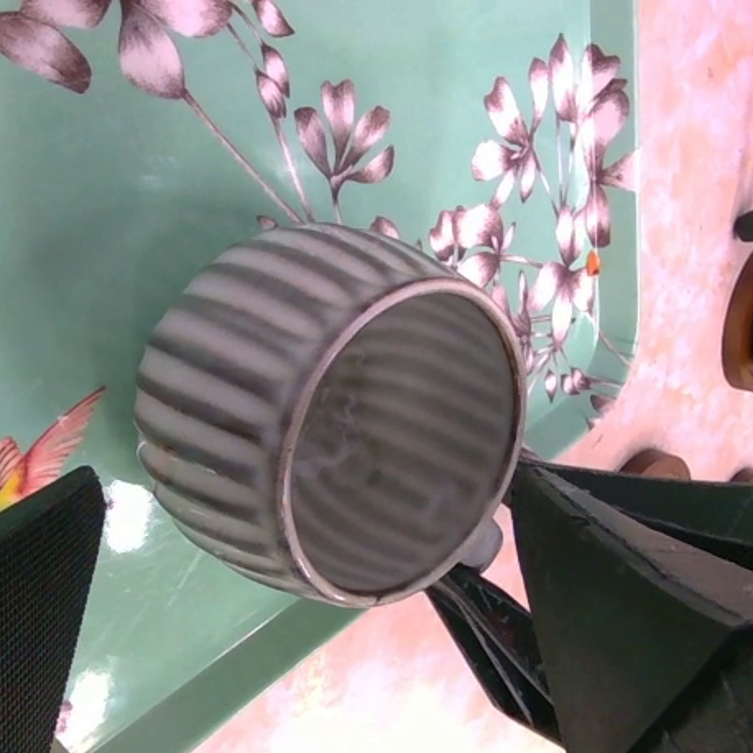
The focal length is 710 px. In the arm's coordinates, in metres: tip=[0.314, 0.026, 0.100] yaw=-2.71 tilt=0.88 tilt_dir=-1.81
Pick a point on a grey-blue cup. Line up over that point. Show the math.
Grey-blue cup: at (378, 444)
Spot straight below the gripper: (141, 410)
Gap right in the image ≈ 0.052 m
Gap up in the image ≈ -0.009 m
Image right, in the arm's axes = (cos(yaw), sin(yaw)) = (cos(-2.71), sin(-2.71)) = (-0.908, -0.418)
Image up, in the arm's axes = (-sin(yaw), cos(yaw)) = (0.418, -0.908)
Move = gap right × image right + gap up × image up = 0.052 × (-0.908, -0.418) + (-0.009) × (0.418, -0.908) = (-0.051, -0.014) m
Target = tip + move = (0.314, 0.026) + (-0.051, -0.014) = (0.263, 0.012) m
Distance to move = √((-0.051)² + (-0.014)²) = 0.053 m
Lined up before the move (within 0.02 m)? 0.053 ≥ 0.02, so no
